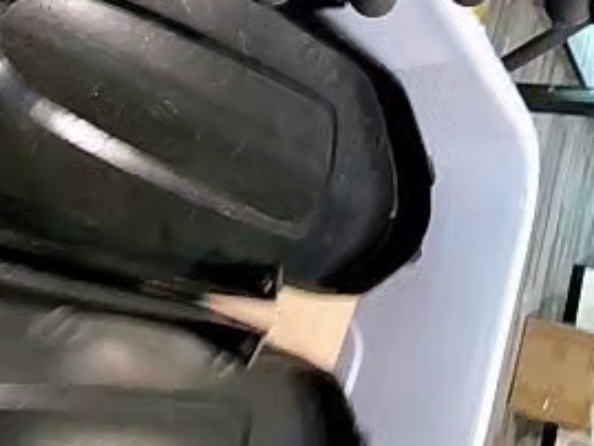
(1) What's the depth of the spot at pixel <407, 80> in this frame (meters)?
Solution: Approximately 0.35 m.
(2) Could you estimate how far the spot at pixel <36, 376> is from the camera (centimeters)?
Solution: Approximately 25 cm.
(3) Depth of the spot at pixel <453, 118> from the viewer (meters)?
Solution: Approximately 0.36 m.
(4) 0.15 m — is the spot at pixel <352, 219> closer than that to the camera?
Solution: No.
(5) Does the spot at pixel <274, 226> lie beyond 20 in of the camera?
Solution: No.
